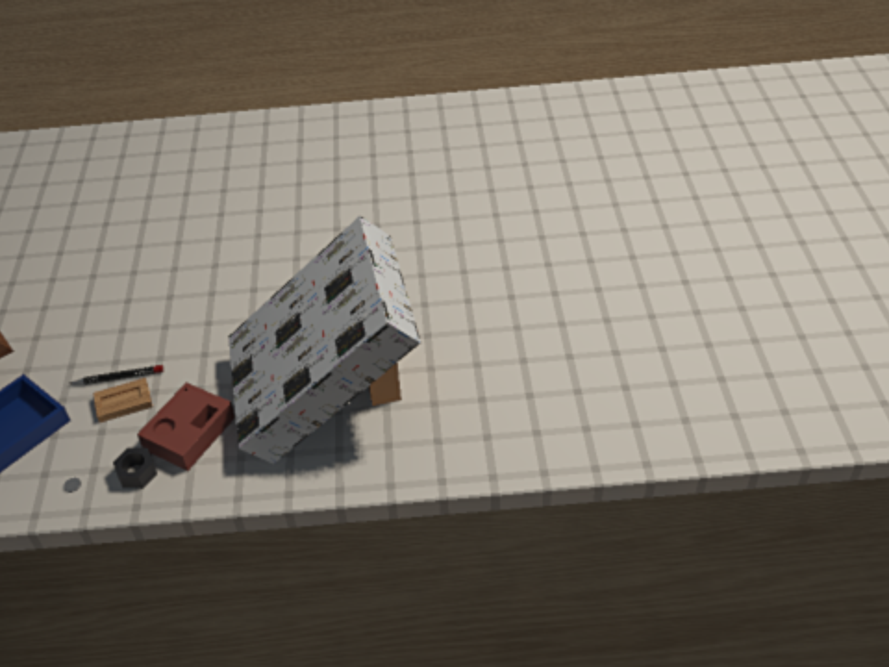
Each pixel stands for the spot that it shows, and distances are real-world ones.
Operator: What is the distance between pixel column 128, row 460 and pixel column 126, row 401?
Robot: About 8.7 centimetres.
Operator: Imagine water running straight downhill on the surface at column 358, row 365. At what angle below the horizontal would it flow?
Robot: About 90°.
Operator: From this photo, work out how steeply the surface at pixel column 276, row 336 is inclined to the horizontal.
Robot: About 40°.
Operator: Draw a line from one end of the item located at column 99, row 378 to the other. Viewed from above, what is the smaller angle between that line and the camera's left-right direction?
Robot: About 11°.
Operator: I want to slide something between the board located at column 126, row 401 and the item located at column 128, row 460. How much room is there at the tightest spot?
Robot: About 6.5 centimetres.
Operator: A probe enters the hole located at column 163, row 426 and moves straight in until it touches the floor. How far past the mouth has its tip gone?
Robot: About 0.7 centimetres.
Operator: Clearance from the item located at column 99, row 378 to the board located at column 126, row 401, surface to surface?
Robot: About 1.1 centimetres.
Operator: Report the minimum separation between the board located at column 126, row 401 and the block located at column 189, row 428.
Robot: About 2.9 centimetres.
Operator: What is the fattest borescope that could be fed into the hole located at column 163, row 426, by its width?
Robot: About 2.4 centimetres.
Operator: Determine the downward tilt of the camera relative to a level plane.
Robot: About 46°.
